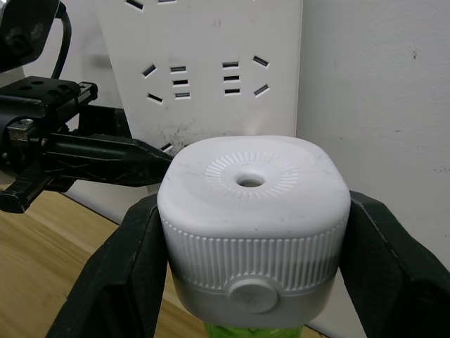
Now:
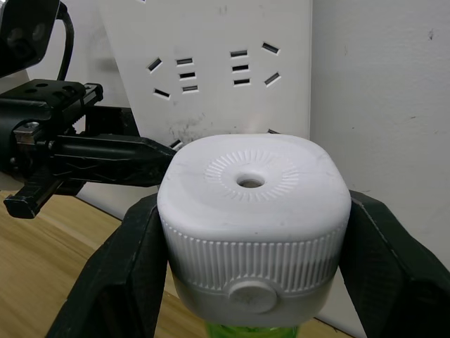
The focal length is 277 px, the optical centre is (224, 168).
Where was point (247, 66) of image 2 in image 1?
[237, 77]
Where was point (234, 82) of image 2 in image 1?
[225, 91]
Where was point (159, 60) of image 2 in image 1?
[154, 67]
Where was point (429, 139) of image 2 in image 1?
[412, 152]
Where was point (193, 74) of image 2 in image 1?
[186, 81]
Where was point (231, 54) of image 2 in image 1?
[223, 65]
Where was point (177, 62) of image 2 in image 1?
[171, 69]
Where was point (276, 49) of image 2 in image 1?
[266, 63]
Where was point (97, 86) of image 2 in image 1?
[92, 85]
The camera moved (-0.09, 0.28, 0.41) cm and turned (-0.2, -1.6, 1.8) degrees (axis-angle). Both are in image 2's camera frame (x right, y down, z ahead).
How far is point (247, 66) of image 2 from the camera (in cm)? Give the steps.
In image 1: (237, 77)
Lens distortion: small
Without the rotation = (237, 77) rotated by (0.2, 1.6, -1.8) degrees = (242, 75)
Disparity in y = 75 − 66 = 9 px, too small to triangulate
Estimated depth ≈ 10.9 cm
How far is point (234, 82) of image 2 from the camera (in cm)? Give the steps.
In image 1: (225, 91)
Lens distortion: small
Without the rotation = (225, 91) rotated by (0.2, 1.6, -1.8) degrees = (230, 90)
Disparity in y = 90 − 82 = 8 px, too small to triangulate
Estimated depth ≈ 11.4 cm
